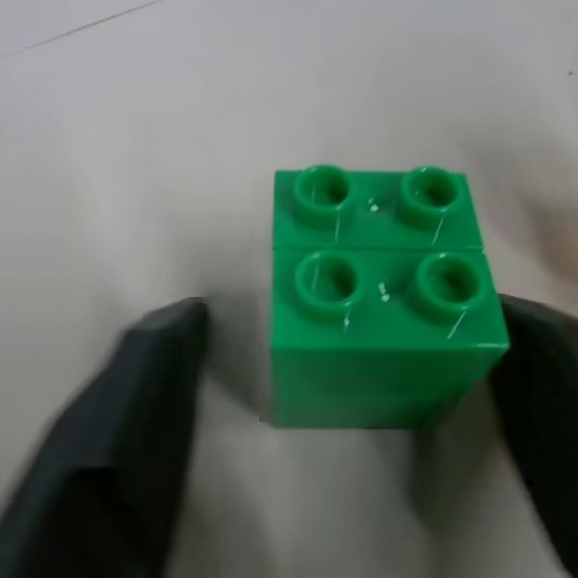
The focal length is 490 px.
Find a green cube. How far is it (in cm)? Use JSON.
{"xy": [389, 324], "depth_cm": 6.9}
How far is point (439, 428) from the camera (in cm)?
9.4
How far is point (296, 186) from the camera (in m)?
0.077
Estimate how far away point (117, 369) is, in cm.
7.1
